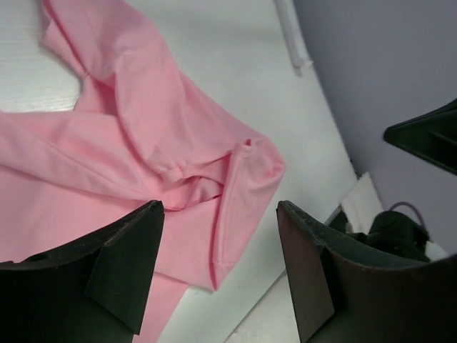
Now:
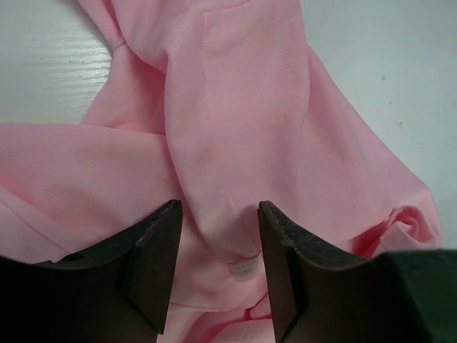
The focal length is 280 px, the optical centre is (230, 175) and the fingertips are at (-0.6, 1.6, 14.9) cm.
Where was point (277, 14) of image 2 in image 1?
[160, 56]
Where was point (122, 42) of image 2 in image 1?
[87, 73]
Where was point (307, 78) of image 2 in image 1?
[182, 86]
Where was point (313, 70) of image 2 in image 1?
[185, 82]
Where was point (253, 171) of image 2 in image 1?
[165, 129]
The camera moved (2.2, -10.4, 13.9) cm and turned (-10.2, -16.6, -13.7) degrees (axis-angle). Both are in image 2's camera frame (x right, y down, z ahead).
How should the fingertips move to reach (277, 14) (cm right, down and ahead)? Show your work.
Match in image 1: (160, 56)
Lens distortion: small, but there's too little parallax to triangulate reliably
Estimated depth ~ 14.7 cm
Right of the camera = (x - centre x) * depth / focal length = (277 - 230) * 14.7 / 280 = 2.5 cm
Down from the camera = (y - centre y) * depth / focal length = (14 - 175) * 14.7 / 280 = -8.5 cm
Offset = (right, down, depth) - fingertips = (2.5, -8.5, 14.7) - (-0.6, 1.6, 14.9) = (3.1, -10.1, -0.2) cm
If I closed now, would that point be between the fingertips? no
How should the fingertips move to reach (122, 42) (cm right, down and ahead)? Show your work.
Match in image 1: (87, 73)
Lens distortion: small
Corrected for the turn = (87, 73) rotated by (10.2, 16.6, 13.7) degrees = (203, 2)
Shift in x = 203 - 122 = 81 px
Pixels from centre = 203 - 230 = -27 px
Depth = (focal length * move right - pixels from centre * move ahead) / shift = (280 * 2.2 - (-27) * 13.9) / 81 = (616 - (-375.3)) / 81 = 991.3 / 81 = 12.2 cm
Right of the camera = (x - centre x) * depth / focal length = (122 - 230) * 12.2 / 280 = -4.7 cm
Down from the camera = (y - centre y) * depth / focal length = (42 - 175) * 12.2 / 280 = -5.8 cm
Offset = (right, down, depth) - fingertips = (-4.7, -5.8, 12.2) - (-0.6, 1.6, 14.9) = (-4.1, -7.4, -2.7) cm
If I closed now, would that point be between the fingertips? no
